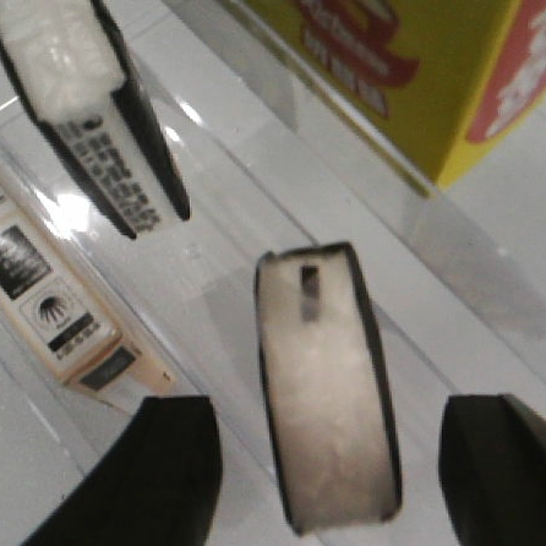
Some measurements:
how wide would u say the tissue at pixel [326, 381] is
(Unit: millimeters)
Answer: ~25 mm.
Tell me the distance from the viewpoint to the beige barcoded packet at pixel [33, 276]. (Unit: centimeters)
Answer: ~18.9 cm.
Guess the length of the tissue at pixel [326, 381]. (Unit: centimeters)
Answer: ~5.5 cm.
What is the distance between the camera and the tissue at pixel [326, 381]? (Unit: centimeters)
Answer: ~11.9 cm.
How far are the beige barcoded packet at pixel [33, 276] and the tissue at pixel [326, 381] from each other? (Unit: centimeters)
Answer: ~11.6 cm.
